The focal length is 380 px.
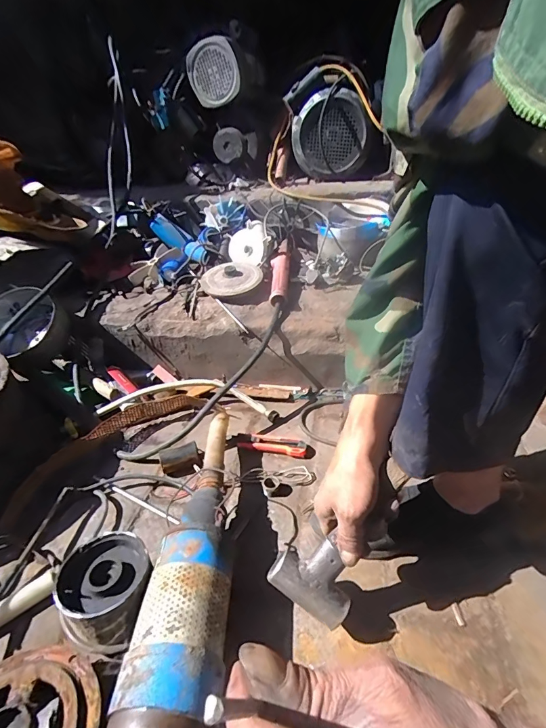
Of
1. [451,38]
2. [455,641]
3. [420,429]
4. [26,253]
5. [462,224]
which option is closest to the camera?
[451,38]

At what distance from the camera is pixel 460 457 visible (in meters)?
0.38

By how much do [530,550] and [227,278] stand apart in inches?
29.59

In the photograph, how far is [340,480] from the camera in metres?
0.40

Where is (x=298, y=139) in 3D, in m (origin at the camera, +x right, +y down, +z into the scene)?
(0.081, -0.711, 1.214)

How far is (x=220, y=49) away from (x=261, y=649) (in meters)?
1.50

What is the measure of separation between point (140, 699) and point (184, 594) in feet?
0.29

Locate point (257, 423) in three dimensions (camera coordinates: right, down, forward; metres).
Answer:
(-0.031, 0.123, 0.786)

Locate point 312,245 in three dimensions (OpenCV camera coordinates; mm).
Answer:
(115, -343, 1109)

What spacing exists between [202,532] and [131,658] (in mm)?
134

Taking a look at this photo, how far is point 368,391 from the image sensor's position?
412 millimetres

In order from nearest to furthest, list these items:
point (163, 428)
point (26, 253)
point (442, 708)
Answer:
point (442, 708) → point (163, 428) → point (26, 253)

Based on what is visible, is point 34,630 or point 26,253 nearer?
point 34,630

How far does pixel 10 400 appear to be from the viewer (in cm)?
67.2

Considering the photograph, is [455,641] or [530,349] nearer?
[530,349]

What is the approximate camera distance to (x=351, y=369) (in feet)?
1.45

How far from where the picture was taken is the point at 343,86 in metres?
1.16

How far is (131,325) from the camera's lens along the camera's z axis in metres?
0.86

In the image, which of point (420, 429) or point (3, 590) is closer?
point (420, 429)

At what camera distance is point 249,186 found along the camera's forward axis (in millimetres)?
1278

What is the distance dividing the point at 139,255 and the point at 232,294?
1.086 ft

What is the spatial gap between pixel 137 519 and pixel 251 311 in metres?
0.48

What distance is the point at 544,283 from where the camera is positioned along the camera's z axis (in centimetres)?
27.3
